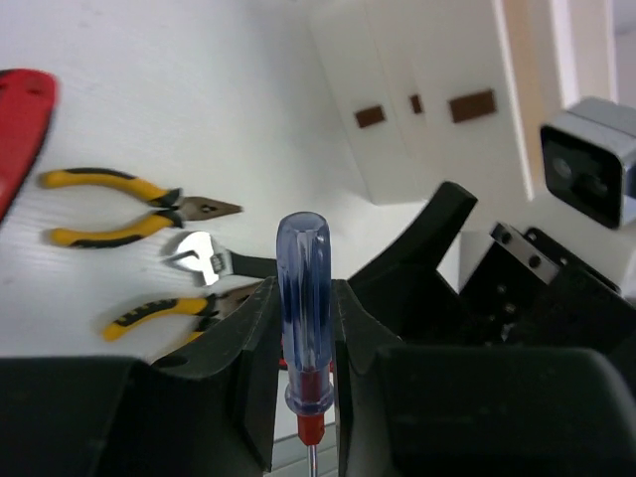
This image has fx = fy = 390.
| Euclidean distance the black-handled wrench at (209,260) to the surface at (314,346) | 22.0 cm |
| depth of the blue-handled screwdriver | 13.0 cm |
